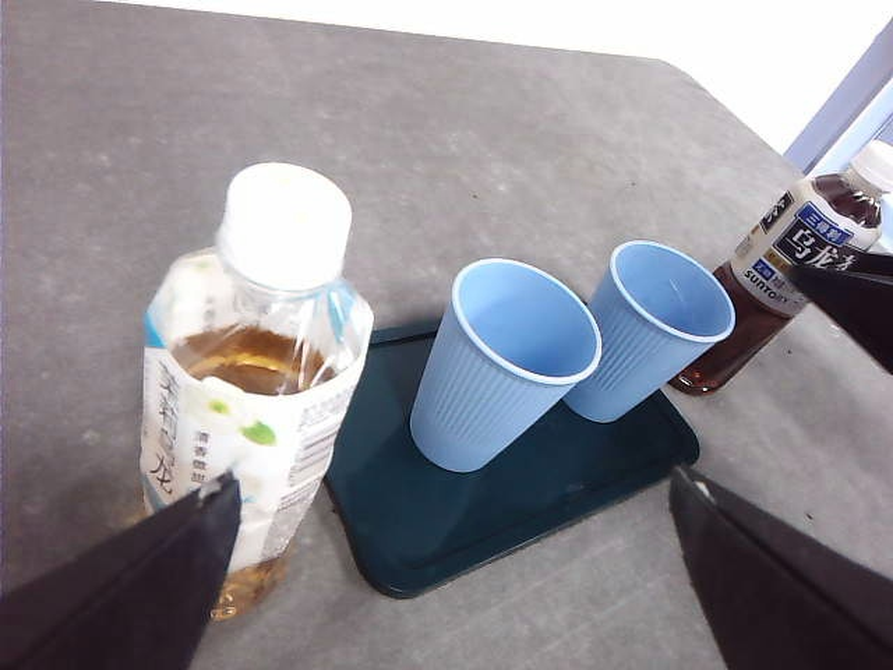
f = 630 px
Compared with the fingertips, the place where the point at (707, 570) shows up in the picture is lower.
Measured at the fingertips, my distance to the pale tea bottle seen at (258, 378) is 7.5 cm.
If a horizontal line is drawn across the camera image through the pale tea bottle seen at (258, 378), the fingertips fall below it.
